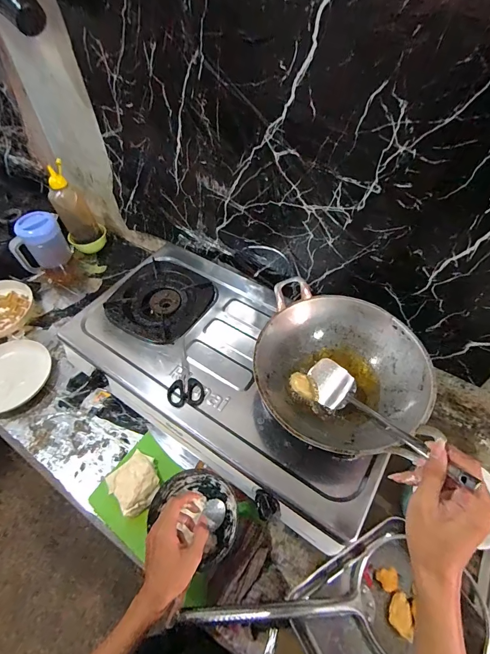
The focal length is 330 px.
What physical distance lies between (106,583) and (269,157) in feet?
4.569

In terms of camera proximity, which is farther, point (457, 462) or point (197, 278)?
point (197, 278)

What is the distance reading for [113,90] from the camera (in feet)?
2.242

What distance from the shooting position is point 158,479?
0.634 m

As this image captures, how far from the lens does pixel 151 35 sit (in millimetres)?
566

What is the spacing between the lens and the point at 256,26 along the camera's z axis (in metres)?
0.471

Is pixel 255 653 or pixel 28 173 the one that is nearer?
pixel 255 653

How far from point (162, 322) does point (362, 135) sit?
511 millimetres

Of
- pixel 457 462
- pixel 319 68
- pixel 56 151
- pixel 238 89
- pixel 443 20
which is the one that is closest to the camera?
pixel 457 462

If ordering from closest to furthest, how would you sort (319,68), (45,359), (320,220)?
(319,68) < (320,220) < (45,359)

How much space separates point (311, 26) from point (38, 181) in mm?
951

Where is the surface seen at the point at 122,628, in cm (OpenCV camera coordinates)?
(-15.2, 37.3, 41.5)

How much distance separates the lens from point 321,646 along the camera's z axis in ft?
1.690

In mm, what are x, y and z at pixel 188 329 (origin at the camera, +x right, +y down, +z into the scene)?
(-124, 5, 730)

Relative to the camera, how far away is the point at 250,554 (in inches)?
21.85

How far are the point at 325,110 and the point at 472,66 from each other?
18.3 cm

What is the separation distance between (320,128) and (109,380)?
60.7cm

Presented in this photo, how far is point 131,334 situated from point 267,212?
1.278 feet

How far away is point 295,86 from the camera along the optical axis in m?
0.495

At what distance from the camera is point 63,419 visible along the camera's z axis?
721 millimetres

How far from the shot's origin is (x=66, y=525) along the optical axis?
3.977 feet

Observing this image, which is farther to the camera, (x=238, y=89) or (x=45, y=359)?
(x=45, y=359)

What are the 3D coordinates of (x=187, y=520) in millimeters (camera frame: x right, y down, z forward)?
(-91, 306, 529)
